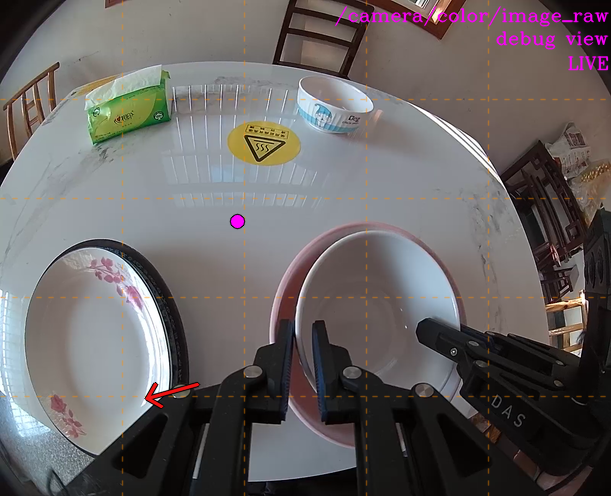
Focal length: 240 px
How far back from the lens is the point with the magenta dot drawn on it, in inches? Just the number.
8.9
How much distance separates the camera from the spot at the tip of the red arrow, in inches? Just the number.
5.3
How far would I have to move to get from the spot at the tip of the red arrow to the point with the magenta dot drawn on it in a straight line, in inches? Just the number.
7.3
